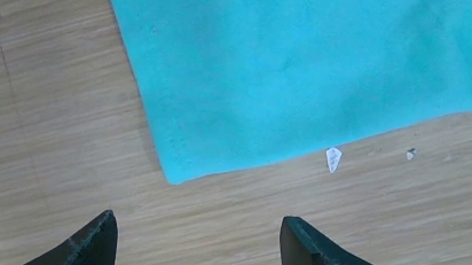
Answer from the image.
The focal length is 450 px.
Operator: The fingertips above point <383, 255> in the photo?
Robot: yes
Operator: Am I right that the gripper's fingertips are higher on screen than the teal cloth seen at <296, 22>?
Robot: no
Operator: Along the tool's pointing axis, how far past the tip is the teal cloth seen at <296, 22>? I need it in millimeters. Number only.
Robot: 129
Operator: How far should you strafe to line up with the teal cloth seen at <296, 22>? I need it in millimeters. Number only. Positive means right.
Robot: +49
